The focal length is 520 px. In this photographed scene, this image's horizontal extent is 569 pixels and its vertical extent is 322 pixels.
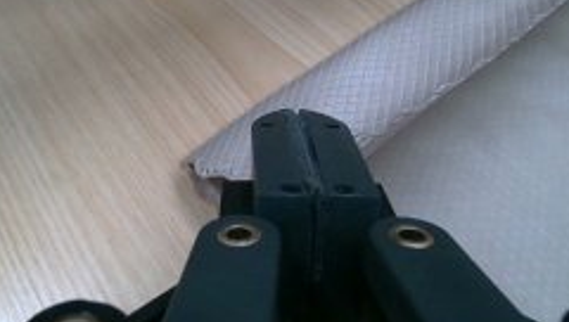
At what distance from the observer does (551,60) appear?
7.04 inches

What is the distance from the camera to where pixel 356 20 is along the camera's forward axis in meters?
0.19

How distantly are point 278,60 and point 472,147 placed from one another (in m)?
0.07

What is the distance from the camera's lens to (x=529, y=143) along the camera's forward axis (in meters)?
0.16

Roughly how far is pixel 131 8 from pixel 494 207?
0.14 m

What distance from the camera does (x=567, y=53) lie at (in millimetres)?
181

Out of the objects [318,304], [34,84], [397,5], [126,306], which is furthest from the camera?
[397,5]

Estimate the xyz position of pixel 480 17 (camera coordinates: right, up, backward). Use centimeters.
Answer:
(6.4, 4.8, -17.2)

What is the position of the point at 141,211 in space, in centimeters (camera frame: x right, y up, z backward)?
(-4.1, -1.4, -14.4)

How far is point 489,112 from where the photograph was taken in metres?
0.17

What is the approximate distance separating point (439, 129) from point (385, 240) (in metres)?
0.10

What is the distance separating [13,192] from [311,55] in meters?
0.11

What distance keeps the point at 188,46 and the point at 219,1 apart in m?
0.03

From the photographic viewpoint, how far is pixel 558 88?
0.17 m

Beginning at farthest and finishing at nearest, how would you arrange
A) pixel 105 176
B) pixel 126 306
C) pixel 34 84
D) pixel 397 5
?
pixel 397 5 > pixel 34 84 > pixel 105 176 > pixel 126 306

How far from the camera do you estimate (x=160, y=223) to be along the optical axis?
14.2cm

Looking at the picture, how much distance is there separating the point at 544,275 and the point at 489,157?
37mm

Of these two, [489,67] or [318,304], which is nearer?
[318,304]

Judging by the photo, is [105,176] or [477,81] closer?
[105,176]

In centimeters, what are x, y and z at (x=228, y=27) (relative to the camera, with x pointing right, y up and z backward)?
(-2.1, 5.0, -18.8)

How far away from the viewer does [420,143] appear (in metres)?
0.16

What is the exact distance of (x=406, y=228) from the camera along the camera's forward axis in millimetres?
74

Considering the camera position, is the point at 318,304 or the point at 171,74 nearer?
the point at 318,304
